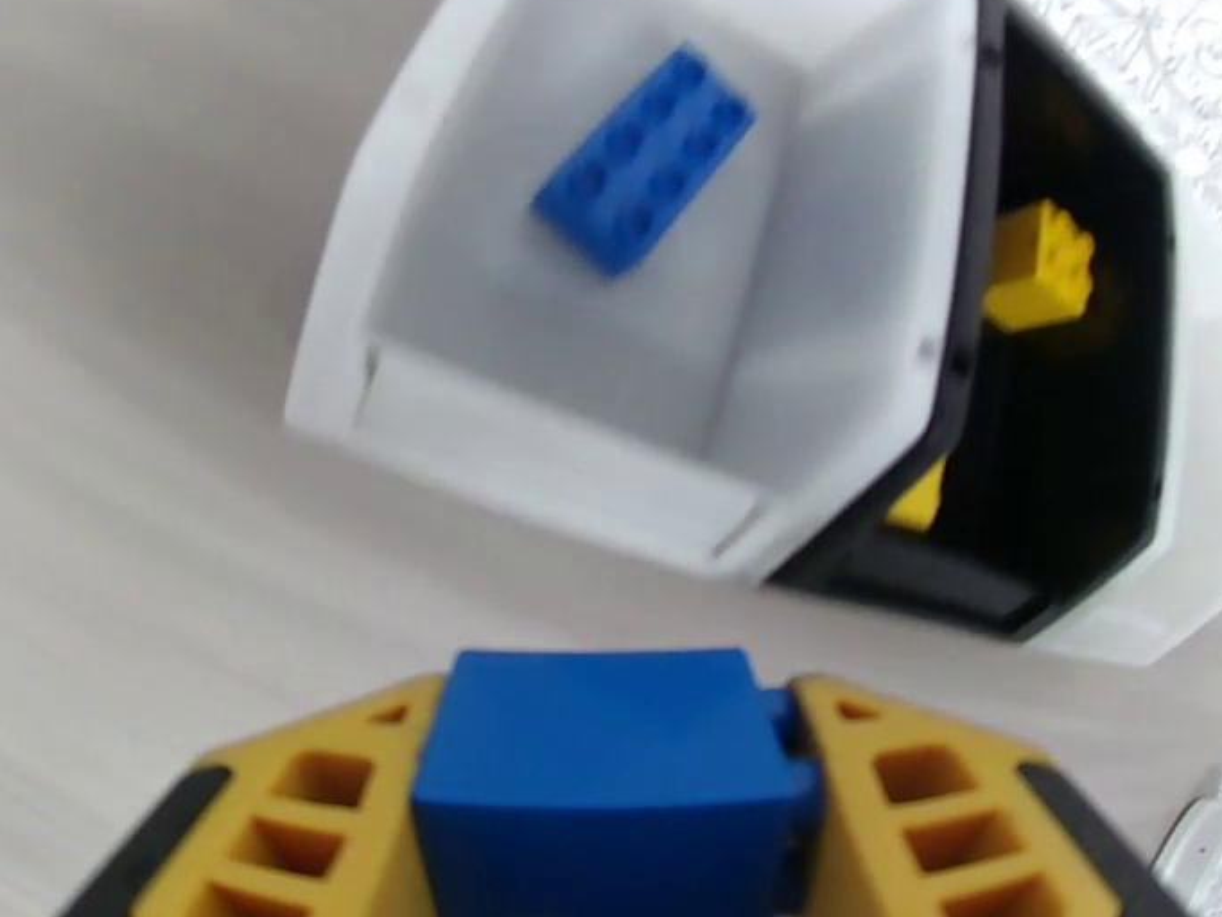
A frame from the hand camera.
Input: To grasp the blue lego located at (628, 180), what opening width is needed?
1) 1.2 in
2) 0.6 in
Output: 1
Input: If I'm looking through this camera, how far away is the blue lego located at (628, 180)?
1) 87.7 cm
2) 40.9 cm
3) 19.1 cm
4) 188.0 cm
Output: 3
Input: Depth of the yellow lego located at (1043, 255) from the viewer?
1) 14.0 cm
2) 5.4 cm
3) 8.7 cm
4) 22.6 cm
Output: 4
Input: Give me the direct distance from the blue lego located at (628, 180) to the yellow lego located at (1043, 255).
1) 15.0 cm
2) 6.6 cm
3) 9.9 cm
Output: 1
